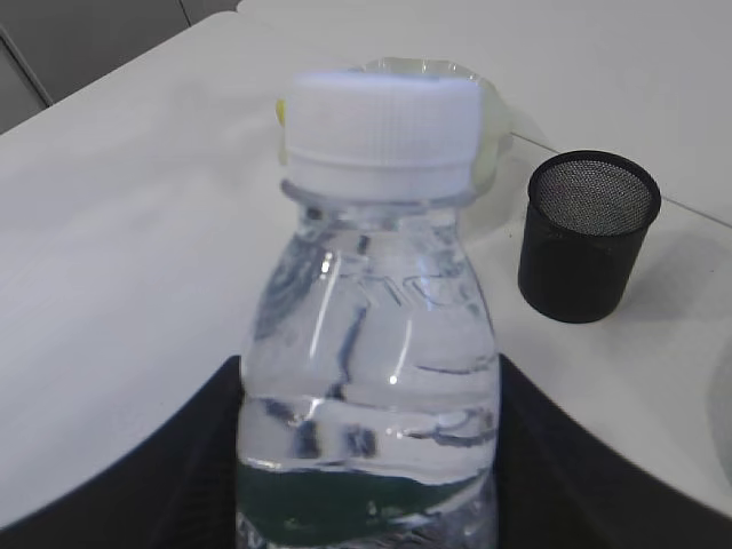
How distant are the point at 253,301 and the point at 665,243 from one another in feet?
1.17

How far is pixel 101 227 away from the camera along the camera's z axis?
22.99 inches

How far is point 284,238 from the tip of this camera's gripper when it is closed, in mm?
424

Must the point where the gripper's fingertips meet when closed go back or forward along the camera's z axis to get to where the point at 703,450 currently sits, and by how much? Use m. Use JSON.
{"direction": "forward", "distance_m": 0.246}

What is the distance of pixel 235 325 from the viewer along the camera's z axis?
1.572ft

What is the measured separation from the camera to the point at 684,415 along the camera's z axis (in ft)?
1.26

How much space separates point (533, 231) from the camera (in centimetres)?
40.2

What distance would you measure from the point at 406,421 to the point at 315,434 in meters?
0.01

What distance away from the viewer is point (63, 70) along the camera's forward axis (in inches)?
55.52

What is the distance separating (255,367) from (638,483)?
0.06 m

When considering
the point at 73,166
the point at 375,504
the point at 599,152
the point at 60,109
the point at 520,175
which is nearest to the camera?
the point at 375,504

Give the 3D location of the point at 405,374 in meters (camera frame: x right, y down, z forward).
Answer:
(0.006, 0.020, 0.090)

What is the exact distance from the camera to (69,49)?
55.14 inches

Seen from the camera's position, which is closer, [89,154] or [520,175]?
[520,175]

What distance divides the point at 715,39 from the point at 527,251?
0.42 meters

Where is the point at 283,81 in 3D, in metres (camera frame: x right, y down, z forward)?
(-0.108, -0.217, 0.713)

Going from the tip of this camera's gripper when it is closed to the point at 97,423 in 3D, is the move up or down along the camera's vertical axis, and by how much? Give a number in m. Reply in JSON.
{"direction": "down", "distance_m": 0.106}

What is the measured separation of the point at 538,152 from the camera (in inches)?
22.31

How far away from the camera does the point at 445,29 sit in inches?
29.14

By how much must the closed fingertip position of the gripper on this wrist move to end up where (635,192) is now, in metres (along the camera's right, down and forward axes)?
(0.187, -0.067, 0.272)

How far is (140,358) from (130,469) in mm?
429

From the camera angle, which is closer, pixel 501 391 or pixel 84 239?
pixel 501 391

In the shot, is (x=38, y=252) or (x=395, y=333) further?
(x=38, y=252)

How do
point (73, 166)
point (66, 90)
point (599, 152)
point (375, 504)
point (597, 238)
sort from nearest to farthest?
point (375, 504) < point (597, 238) < point (599, 152) < point (73, 166) < point (66, 90)

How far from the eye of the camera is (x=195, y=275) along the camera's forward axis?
523 mm

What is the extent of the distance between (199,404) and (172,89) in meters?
0.72

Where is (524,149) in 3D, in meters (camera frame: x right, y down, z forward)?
(0.159, -0.106, 0.573)
